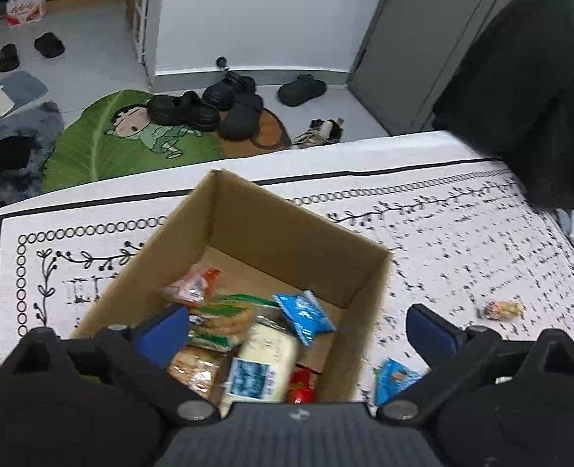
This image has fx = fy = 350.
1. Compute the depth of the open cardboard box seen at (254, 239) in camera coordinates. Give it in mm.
287
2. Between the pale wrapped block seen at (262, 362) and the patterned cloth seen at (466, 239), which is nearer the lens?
pale wrapped block
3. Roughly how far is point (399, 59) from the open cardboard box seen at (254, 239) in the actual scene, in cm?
126.7
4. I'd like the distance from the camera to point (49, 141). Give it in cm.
87.3
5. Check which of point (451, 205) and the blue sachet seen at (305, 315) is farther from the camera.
point (451, 205)
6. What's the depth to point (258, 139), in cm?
111.5
